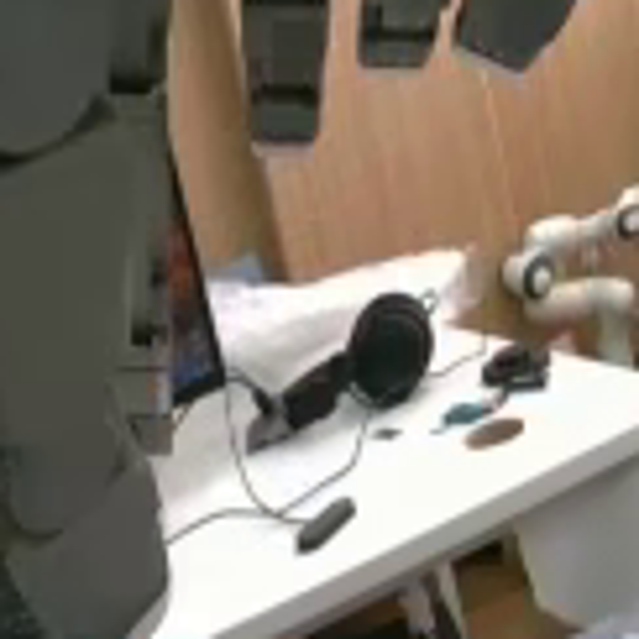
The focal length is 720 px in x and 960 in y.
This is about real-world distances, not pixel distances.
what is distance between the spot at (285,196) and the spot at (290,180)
about 0.04 metres
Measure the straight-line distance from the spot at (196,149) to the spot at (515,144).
about 1.14 metres
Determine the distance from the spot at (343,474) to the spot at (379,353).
about 0.16 metres
